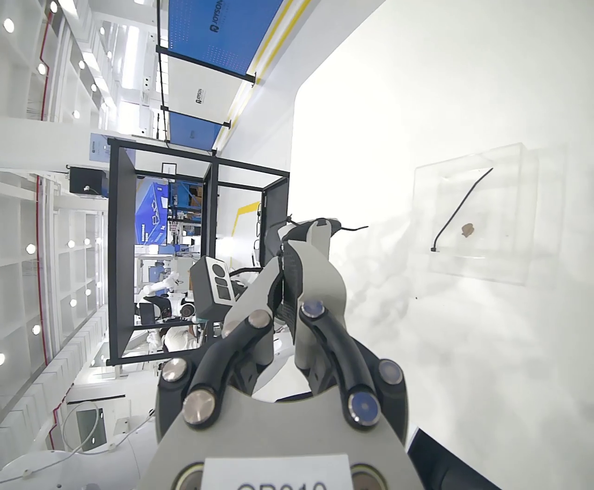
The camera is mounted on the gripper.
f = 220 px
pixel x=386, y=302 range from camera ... 31.7 centimetres
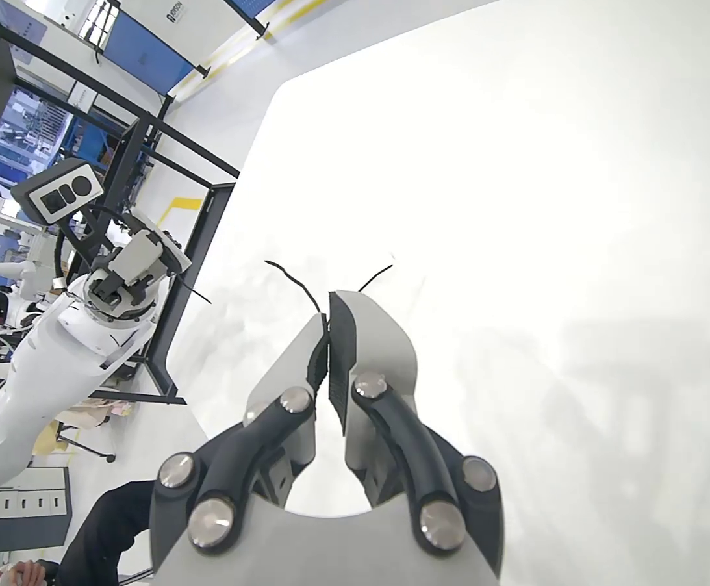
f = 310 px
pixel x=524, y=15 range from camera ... 30.2 centimetres
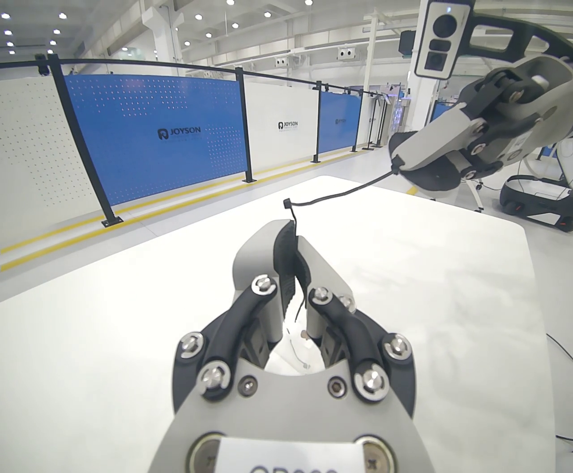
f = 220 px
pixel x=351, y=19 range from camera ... 396.0 centimetres
